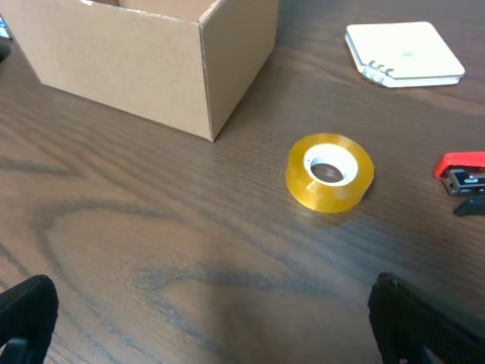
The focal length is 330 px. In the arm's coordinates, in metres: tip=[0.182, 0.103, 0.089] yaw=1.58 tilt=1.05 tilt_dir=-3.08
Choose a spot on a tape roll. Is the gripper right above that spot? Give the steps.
Tape roll: at (329, 172)
Going straight down, the gripper lands at: (226, 354)
Error right in the picture ≈ 0.078 m
Error up in the picture ≈ 0.117 m
Picture right, in the arm's axes = (cos(yaw), sin(yaw)) = (cos(1.58), sin(1.58)) = (-0.009, 1.000)
Picture up, in the arm's axes = (-sin(yaw), cos(yaw)) = (-1.000, -0.009)
Move = error right × picture right + error up × picture up = 0.078 × (-0.009, 1.000) + 0.117 × (-1.000, -0.009) = (-0.118, 0.077) m
Target = tip + move = (0.182, 0.103) + (-0.118, 0.077) = (0.064, 0.180) m
Distance to move = √((-0.118)² + 0.077²) = 0.141 m
Lined up (within 0.02 m)? 0.141 ≥ 0.02, so no
